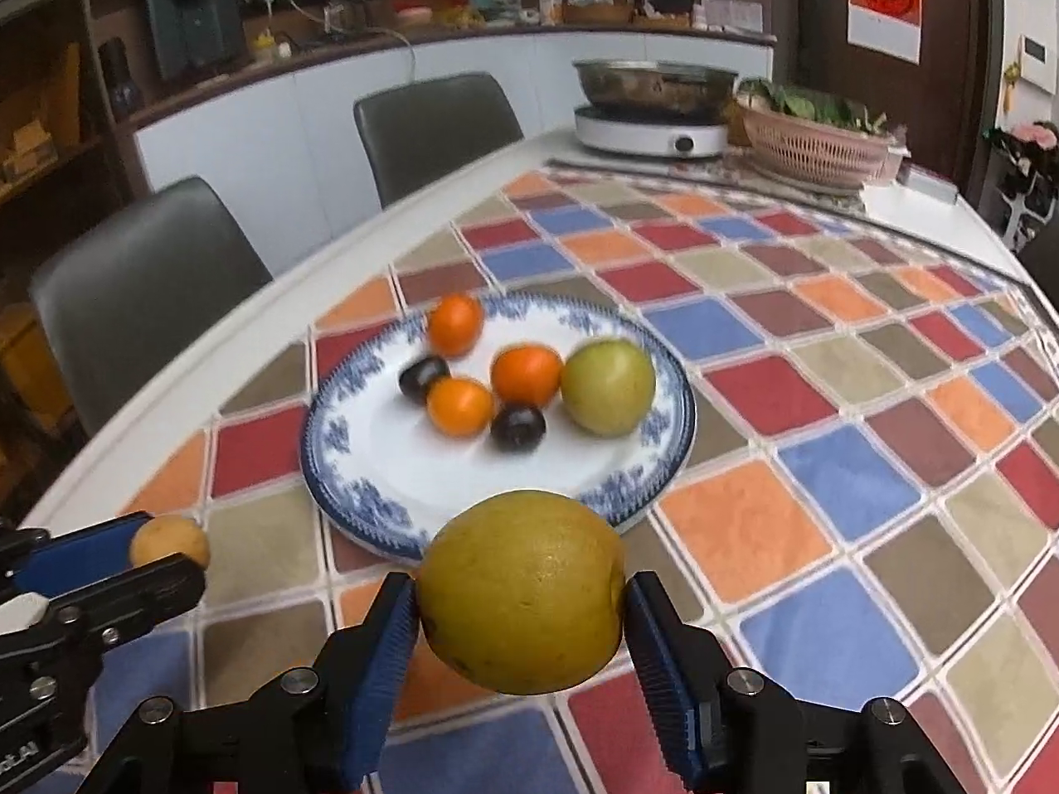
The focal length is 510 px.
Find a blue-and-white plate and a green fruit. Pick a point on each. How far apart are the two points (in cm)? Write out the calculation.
Blue-and-white plate: at (381, 472), depth ~ 26.0 cm
Green fruit: at (607, 386), depth ~ 24.2 cm
Gap in the image plane ~ 12.1 cm
Depth gap = 26.0 - 24.2 = 1.8 cm
Total distance = sqrt(gap in the image plane**2 + depth gap**2) = sqrt(12.1**2 + 1.8**2) = 12.2 cm
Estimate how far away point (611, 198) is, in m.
0.536
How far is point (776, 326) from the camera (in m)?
0.334
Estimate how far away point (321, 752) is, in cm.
6.4
